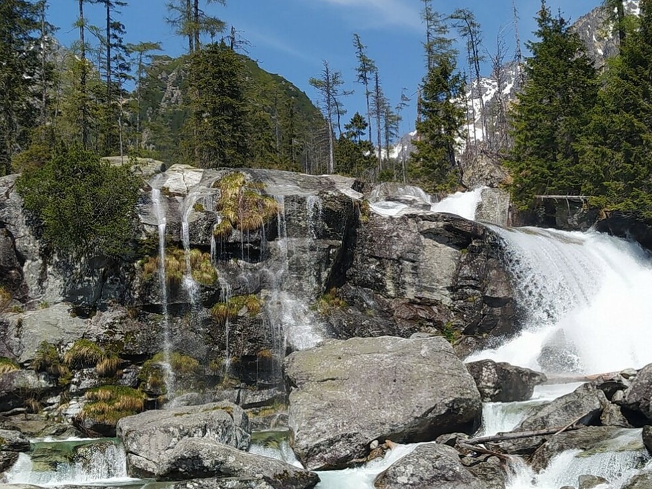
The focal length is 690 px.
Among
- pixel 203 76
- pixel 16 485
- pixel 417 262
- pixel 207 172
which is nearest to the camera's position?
pixel 16 485

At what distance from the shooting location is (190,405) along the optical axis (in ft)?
65.5

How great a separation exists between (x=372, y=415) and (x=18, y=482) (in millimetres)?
7412

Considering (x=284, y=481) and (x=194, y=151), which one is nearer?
(x=284, y=481)

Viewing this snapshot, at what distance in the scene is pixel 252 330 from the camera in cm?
2166

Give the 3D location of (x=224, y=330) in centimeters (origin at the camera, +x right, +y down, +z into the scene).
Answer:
(-317, 272, 2158)

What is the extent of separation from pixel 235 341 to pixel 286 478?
906cm

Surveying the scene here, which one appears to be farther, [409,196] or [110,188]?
[409,196]

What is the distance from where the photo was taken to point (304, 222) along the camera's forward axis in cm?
2365

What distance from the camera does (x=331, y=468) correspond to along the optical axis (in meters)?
14.4

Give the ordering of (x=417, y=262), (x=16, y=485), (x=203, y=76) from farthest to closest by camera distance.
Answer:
(x=203, y=76), (x=417, y=262), (x=16, y=485)

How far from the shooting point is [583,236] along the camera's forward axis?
27.1m

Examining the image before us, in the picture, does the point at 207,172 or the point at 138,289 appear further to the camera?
the point at 207,172

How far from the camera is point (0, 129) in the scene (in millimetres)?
36533

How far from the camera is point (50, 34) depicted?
48.2m

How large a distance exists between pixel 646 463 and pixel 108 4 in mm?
37750

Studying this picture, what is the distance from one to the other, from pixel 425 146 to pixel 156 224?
2075 cm

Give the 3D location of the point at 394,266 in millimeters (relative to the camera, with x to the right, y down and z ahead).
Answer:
(2448, 778, 24247)

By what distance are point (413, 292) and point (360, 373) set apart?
7.79 m

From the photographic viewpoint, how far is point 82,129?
125 feet

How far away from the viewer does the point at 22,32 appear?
40859 mm

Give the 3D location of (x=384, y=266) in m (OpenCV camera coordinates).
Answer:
(2.10, 0.80, 24.35)

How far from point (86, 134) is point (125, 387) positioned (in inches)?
814
